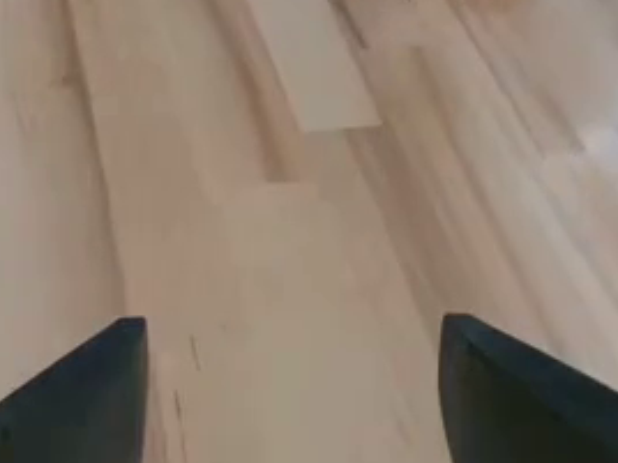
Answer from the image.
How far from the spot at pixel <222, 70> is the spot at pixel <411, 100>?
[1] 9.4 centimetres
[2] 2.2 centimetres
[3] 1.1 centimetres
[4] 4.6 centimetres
1
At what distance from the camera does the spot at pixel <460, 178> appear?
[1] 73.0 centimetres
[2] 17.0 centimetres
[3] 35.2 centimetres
3
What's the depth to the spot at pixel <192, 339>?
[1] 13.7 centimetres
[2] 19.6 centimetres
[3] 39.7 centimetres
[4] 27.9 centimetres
4
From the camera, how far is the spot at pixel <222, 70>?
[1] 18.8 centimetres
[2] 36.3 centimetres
2
